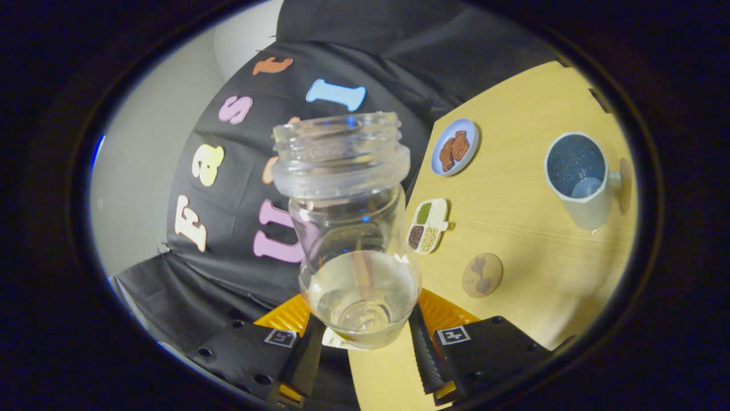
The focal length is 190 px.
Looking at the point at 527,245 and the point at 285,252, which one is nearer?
the point at 527,245

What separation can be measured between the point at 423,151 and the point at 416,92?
16.06 inches

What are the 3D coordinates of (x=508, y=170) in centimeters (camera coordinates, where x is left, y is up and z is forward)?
(-26.4, 9.3, 28.0)

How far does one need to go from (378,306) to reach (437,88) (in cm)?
119.3

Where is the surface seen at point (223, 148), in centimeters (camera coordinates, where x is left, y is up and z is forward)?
(72.9, 36.4, 65.8)

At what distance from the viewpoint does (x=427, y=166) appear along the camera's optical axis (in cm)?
60.5

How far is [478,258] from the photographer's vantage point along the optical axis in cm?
28.0

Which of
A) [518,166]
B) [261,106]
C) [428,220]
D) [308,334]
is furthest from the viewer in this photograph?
[261,106]

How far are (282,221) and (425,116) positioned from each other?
34.29 inches

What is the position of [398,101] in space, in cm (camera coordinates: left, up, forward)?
(-12.9, 60.2, 72.9)

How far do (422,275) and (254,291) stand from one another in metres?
0.87

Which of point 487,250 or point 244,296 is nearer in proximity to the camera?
point 487,250

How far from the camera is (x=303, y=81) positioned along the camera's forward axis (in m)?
0.68

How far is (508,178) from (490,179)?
0.05 m

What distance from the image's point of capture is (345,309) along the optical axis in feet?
0.26

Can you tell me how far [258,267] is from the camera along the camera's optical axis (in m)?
0.75

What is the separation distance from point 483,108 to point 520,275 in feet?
1.67

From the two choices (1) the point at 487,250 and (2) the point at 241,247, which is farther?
(2) the point at 241,247

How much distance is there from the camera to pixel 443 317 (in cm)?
8.5

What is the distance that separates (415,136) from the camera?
75.6 centimetres

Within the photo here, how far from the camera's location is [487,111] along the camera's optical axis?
1.210 feet

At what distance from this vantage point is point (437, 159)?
0.54m

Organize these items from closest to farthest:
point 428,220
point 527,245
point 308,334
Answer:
point 308,334, point 527,245, point 428,220
